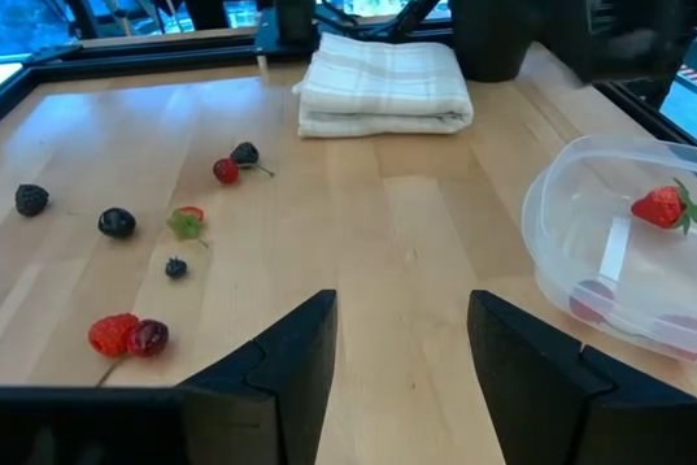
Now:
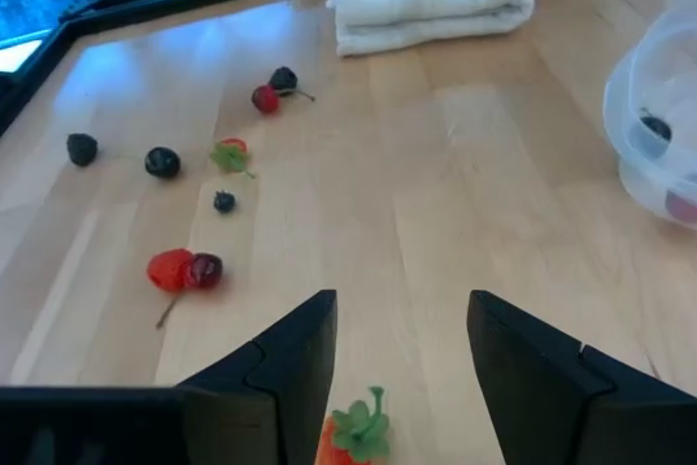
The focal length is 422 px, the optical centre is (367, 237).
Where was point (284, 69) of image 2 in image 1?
[247, 144]
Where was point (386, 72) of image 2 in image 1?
[341, 156]
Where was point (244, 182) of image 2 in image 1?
[198, 250]
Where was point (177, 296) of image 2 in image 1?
[117, 362]
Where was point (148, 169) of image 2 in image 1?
[101, 228]
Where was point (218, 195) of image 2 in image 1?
[171, 261]
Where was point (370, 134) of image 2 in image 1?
[322, 214]
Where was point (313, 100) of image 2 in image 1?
[272, 176]
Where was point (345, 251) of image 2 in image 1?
hidden
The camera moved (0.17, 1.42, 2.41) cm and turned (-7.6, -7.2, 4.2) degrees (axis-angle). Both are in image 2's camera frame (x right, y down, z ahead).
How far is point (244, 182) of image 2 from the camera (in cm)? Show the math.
Same point in image 1: (198, 250)
Lens distortion: small
Without the rotation = (198, 250) rotated by (7.6, 7.2, -4.2) degrees = (256, 204)
Parallax in y = 204 − 182 = 22 px
Pixels from centre = 204 − 237 = -33 px
Depth = (focal length × move down − pixels from centre × move ahead) ÷ parallax = (422 × 1.42 − (-33) × 2.41) ÷ 22 = (599.24 − (-79.53)) ÷ 22 = 678.77 ÷ 22 = 30.9 cm
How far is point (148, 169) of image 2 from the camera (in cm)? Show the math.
Same point in image 1: (101, 228)
Lens distortion: small
Without the rotation = (101, 228) rotated by (7.6, 7.2, -4.2) degrees = (166, 191)
Parallax in y = 191 − 169 = 22 px
Pixels from centre = 191 − 237 = -46 px
Depth = (focal length × move down − pixels from centre × move ahead) ÷ parallax = (422 × 1.42 − (-46) × 2.41) ÷ 22 = (599.24 − (-110.86)) ÷ 22 = 710.1 ÷ 22 = 32.3 cm
